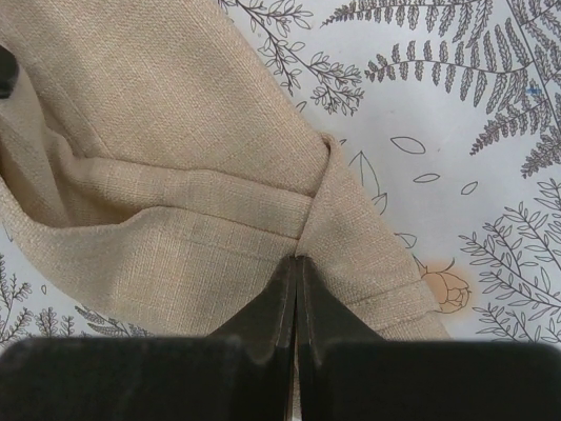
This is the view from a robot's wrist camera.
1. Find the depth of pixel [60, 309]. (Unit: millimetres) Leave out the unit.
187
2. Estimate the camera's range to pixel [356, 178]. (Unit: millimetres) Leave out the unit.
147
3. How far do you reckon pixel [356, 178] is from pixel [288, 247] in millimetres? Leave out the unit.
35
